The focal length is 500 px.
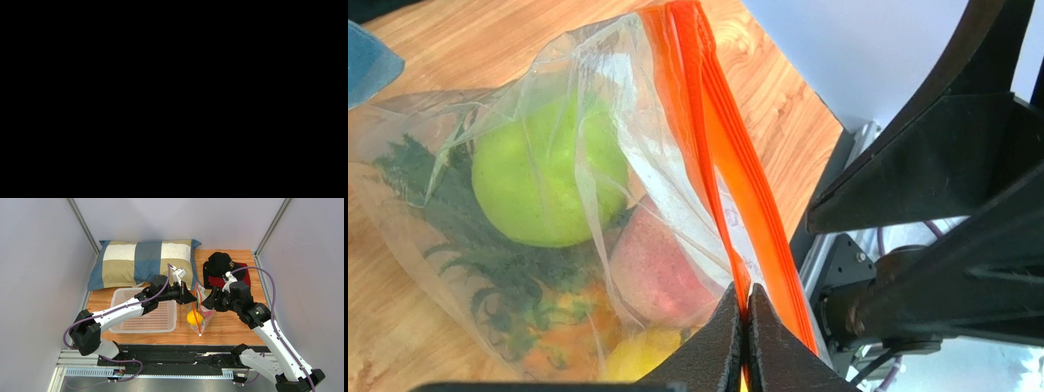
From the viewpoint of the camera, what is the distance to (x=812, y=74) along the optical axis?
0.673 metres

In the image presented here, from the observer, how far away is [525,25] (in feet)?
1.350

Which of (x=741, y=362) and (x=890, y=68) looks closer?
(x=741, y=362)

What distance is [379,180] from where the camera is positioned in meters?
0.286

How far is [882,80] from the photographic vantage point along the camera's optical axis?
64.4 cm

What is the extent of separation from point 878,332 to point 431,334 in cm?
26.6

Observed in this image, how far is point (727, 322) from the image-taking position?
109 millimetres

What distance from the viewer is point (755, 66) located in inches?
22.44

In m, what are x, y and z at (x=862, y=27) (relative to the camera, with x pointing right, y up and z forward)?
(0.204, 0.206, 0.604)

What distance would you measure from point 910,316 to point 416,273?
276 mm

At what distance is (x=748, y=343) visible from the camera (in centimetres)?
10.3

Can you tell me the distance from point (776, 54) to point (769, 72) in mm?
35

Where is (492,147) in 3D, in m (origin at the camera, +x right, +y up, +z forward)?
(-0.089, 0.021, 0.232)

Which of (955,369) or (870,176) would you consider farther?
(955,369)

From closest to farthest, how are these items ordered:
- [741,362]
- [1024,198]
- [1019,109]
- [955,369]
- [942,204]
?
1. [741,362]
2. [1024,198]
3. [1019,109]
4. [942,204]
5. [955,369]

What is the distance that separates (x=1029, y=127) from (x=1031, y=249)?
63 mm

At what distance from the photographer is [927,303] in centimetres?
13.6

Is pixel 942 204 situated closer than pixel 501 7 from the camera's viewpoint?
Yes

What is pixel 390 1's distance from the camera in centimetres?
34.8

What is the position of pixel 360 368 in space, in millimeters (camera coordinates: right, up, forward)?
(-178, -93, 278)

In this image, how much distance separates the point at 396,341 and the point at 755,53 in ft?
1.461

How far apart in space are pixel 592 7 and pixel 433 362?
0.312 meters

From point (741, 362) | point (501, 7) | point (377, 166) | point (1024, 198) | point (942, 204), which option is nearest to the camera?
point (741, 362)
